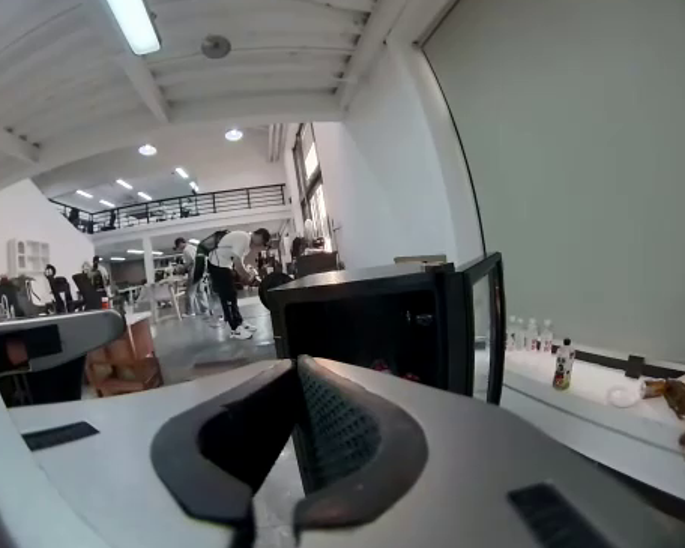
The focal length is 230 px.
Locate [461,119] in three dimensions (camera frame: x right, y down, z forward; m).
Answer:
(0.890, -1.041, 1.350)

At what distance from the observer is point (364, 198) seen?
98.84 inches

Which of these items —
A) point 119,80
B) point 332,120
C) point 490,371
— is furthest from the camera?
point 332,120

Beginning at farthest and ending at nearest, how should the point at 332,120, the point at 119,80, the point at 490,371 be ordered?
the point at 332,120 → the point at 119,80 → the point at 490,371

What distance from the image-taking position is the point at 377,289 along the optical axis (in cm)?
48.8

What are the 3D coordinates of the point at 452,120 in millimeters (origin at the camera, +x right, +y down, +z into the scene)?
(856, -1075, 1419)

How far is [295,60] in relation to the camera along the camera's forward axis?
163.9 centimetres

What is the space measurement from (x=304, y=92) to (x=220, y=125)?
108.1cm

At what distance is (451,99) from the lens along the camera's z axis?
135.6cm

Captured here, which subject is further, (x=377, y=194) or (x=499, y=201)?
(x=377, y=194)

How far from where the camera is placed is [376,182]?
2199mm

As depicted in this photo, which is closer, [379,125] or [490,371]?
[490,371]

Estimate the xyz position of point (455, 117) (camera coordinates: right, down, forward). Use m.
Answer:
(0.869, -1.081, 1.389)

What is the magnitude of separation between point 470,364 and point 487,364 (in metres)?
0.37

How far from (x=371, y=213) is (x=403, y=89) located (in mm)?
1253

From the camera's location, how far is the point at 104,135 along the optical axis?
4.514ft

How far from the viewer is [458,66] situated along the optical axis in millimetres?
1175

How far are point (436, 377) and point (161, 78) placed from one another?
286.1 centimetres

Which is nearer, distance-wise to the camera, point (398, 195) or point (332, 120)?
point (398, 195)

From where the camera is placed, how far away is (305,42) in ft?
4.74

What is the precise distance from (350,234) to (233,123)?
2043 mm

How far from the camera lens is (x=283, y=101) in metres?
2.10

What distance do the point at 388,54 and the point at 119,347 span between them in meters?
3.58
